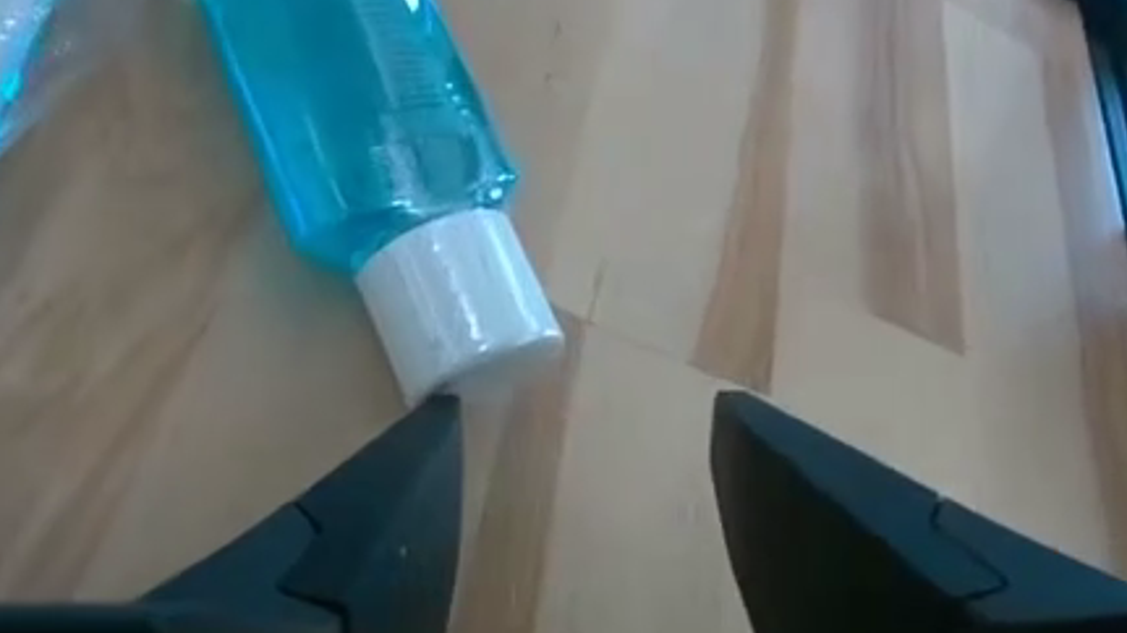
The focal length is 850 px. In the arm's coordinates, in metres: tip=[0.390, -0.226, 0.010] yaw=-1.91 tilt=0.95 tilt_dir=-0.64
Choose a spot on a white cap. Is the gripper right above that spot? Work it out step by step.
White cap: pixel (448, 286)
Going straight down, the gripper lands at: (544, 459)
Gap right in the image ≈ -0.021 m
Gap up in the image ≈ 0.016 m
Image right, in the arm's axes = (cos(yaw), sin(yaw)) = (cos(-1.91), sin(-1.91)) = (-0.333, -0.943)
Image up, in the arm's axes = (-sin(yaw), cos(yaw)) = (0.943, -0.333)
Move = gap right × image right + gap up × image up = -0.021 × (-0.333, -0.943) + 0.016 × (0.943, -0.333) = (0.022, 0.014) m
Target = tip + move = (0.390, -0.226) + (0.022, 0.014) = (0.412, -0.212) m
Length of the move = √(0.022² + 0.014²) = 0.026 m
Lined up (within 0.02 m)? 0.026 ≥ 0.02, so no
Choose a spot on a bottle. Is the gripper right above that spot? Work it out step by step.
Bottle: pixel (390, 173)
Going straight down, the gripper lands at: (544, 459)
Gap right in the image ≈ -0.031 m
Gap up in the image ≈ 0.030 m
Image right, in the arm's axes = (cos(yaw), sin(yaw)) = (cos(-1.91), sin(-1.91)) = (-0.333, -0.943)
Image up, in the arm's axes = (-sin(yaw), cos(yaw)) = (0.943, -0.333)
Move = gap right × image right + gap up × image up = -0.031 × (-0.333, -0.943) + 0.030 × (0.943, -0.333) = (0.039, 0.019) m
Target = tip + move = (0.390, -0.226) + (0.039, 0.019) = (0.429, -0.207) m
Length of the move = √(0.039² + 0.019²) = 0.043 m
Lined up (within 0.02 m)? 0.043 ≥ 0.02, so no
